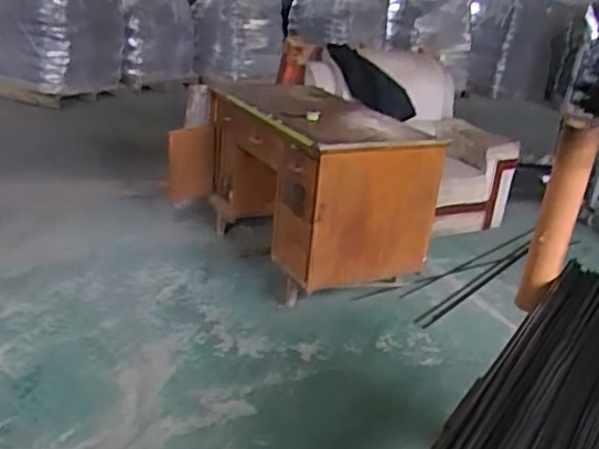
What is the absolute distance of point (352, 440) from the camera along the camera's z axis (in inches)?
80.89

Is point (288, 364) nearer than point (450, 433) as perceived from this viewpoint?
No

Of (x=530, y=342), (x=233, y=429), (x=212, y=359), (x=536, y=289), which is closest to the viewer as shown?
(x=530, y=342)

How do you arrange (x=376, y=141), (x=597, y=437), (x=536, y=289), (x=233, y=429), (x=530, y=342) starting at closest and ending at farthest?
(x=597, y=437) → (x=530, y=342) → (x=536, y=289) → (x=233, y=429) → (x=376, y=141)

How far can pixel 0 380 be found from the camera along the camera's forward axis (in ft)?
6.849

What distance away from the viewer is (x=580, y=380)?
126.5 centimetres

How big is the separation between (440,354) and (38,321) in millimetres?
1578

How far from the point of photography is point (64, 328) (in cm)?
239.5

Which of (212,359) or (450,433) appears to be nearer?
(450,433)

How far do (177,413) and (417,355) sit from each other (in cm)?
102.8

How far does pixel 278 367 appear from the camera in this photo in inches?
94.18

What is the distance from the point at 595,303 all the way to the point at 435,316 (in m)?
1.339

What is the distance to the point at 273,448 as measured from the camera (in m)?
1.944

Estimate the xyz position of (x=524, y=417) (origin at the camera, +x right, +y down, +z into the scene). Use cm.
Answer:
(40.3, 34.6, 114.8)

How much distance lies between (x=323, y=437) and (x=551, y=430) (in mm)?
1052

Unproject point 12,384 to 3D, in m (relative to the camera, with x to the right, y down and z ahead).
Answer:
(-0.899, 0.502, 2.050)

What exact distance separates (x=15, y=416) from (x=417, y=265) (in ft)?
5.636

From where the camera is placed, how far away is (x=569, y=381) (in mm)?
1256

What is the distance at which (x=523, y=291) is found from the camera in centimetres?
172.6

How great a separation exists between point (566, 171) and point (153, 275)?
6.012 ft

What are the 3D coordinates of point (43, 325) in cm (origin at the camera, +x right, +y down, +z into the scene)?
(-94.7, 37.6, 242.1)

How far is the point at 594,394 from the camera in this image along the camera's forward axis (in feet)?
4.019

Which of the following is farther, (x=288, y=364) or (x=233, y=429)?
(x=288, y=364)
